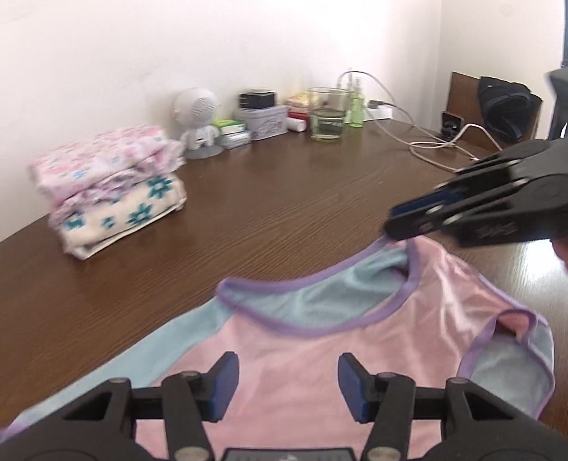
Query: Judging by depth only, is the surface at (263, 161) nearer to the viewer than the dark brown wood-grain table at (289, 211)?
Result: no
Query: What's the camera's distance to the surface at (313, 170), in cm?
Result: I'd say 52.2 cm.
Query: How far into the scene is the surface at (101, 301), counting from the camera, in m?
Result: Looks like 0.273 m.
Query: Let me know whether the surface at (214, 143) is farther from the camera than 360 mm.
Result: yes
